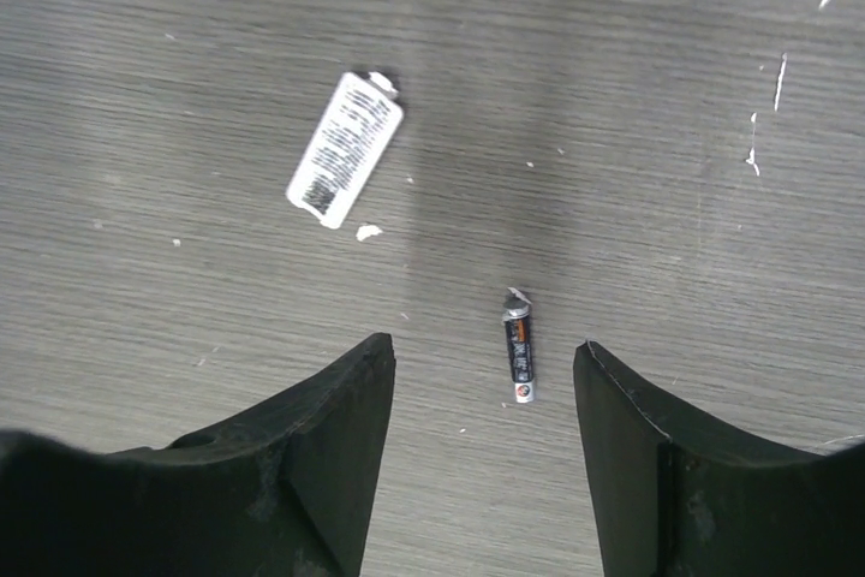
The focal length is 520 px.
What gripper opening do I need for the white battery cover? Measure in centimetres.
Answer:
2.5
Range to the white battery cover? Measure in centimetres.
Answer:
18.7
